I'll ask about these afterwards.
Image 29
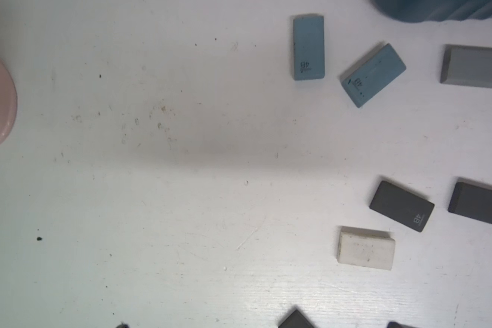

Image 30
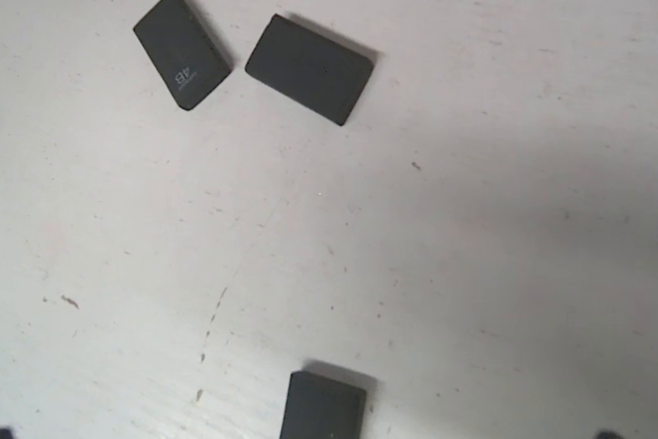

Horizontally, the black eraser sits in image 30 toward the left.
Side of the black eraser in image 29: right.
